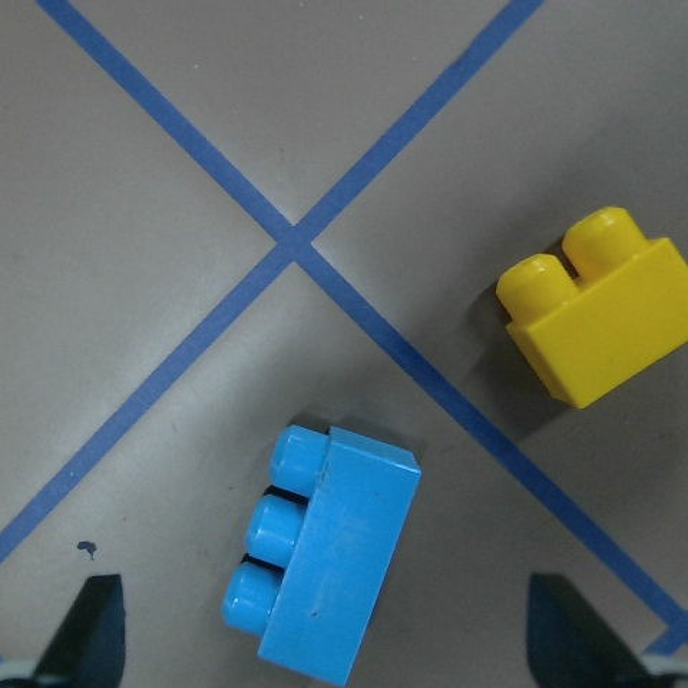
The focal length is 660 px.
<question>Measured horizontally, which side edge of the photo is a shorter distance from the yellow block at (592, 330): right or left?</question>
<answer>right</answer>
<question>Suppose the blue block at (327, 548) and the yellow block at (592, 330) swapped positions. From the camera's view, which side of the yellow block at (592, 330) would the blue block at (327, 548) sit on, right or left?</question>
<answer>right</answer>
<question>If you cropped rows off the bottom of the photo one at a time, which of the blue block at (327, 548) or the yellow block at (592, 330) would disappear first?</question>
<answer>the blue block</answer>
